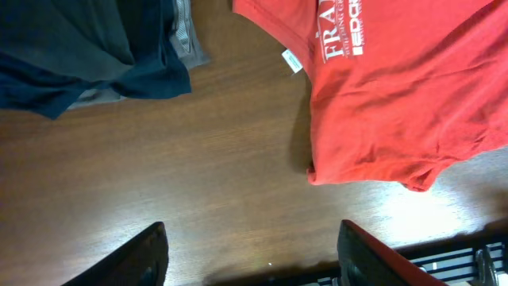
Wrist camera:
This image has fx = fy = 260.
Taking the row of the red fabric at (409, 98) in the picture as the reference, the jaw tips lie below it.
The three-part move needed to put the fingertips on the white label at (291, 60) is 0.052 meters right, 0.017 meters up and 0.307 meters forward.
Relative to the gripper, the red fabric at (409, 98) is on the right.
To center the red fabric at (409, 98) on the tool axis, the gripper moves 0.228 meters right and 0.033 meters down.
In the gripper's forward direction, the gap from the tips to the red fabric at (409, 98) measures 0.297 meters.
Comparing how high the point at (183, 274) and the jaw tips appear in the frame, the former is lower.
